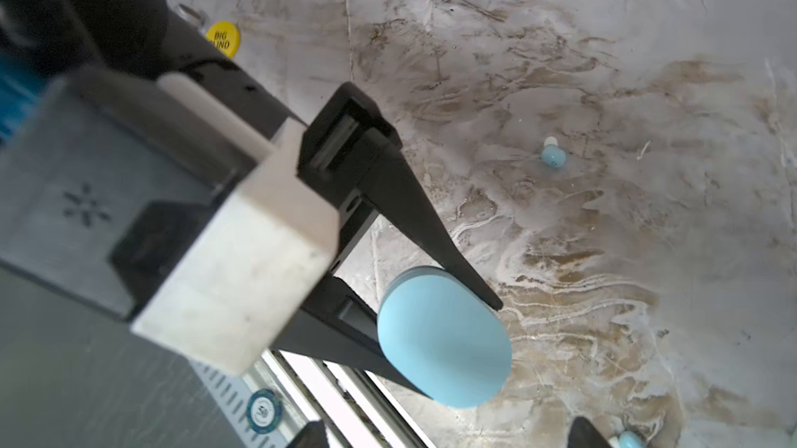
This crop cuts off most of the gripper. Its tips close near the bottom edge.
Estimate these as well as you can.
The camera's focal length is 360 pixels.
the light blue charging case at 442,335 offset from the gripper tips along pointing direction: 5 cm
